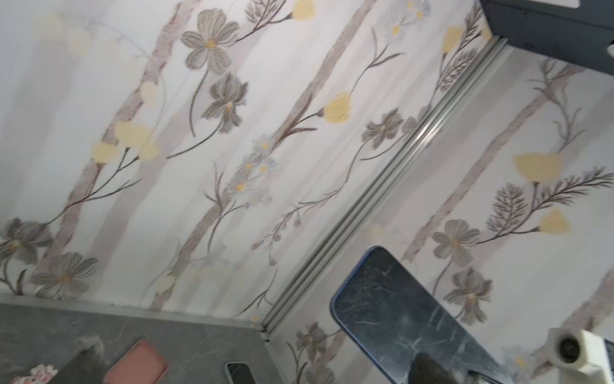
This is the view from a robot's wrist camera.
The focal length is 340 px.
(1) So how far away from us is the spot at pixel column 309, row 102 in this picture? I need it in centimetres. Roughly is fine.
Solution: roughly 71 cm
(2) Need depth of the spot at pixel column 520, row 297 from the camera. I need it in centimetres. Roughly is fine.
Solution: roughly 76 cm
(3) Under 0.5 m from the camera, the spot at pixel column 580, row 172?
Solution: no
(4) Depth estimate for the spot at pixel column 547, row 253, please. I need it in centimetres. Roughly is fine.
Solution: roughly 75 cm
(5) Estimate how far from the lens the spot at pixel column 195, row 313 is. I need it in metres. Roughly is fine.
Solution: roughly 0.85 m
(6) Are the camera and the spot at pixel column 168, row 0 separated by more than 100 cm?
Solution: no
